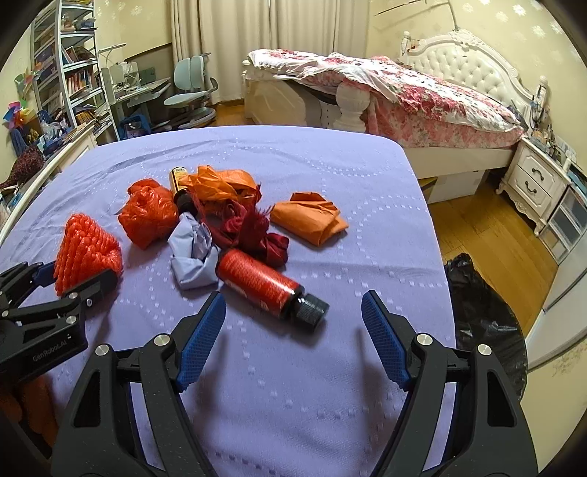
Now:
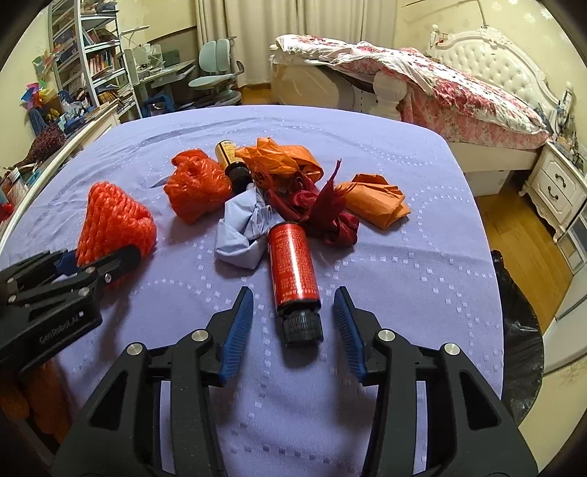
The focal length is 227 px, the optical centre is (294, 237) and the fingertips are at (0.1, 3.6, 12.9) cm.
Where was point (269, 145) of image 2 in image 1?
[207, 172]
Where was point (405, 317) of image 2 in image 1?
[337, 332]
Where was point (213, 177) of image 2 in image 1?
[159, 206]
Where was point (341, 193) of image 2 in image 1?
[260, 219]
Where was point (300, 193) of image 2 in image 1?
[231, 219]
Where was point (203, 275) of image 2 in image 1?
[152, 295]
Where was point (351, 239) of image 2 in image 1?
[281, 258]
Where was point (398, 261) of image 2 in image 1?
[330, 277]
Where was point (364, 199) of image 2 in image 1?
[297, 218]
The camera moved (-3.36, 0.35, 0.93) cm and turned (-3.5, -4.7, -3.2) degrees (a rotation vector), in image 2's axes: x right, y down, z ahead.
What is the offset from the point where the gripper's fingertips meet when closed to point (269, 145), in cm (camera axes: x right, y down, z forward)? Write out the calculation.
Match in image 1: (207, 172)
Lens distortion: too large to triangulate
Estimated depth ≈ 16.0 cm
Right of the camera ≈ -1.9 cm
Down from the camera ≈ -6.9 cm
Offset = (right, down, depth) - fingertips = (-1.9, -6.9, 16.0) - (0.1, 3.6, 12.9) = (-2.0, -10.5, 3.1) cm
If I closed now, would that point be between the fingertips? no
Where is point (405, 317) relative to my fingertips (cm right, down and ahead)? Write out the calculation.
Match in image 1: (337, 332)
Lens distortion: too large to triangulate
Estimated depth ≈ 11.3 cm
Right of the camera ≈ 6.4 cm
Down from the camera ≈ 4.6 cm
Offset = (right, down, depth) - fingertips = (6.4, 4.6, 11.3) - (0.1, 3.6, 12.9) = (6.3, 1.0, -1.6) cm
If I closed now, would that point be between the fingertips? no
